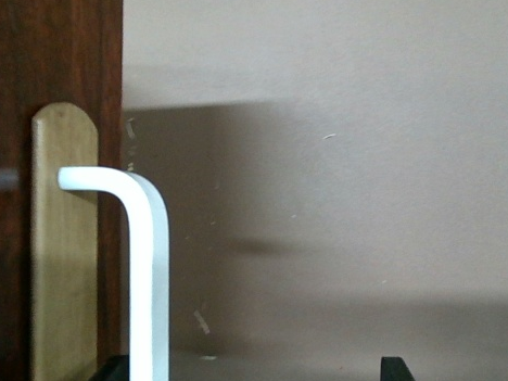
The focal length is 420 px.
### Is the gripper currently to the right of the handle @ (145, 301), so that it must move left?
Yes

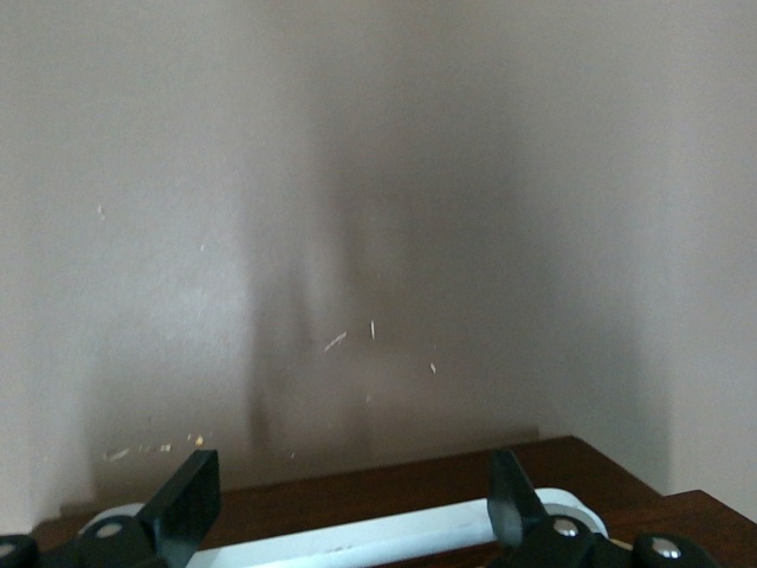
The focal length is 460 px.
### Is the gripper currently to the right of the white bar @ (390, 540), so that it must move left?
No

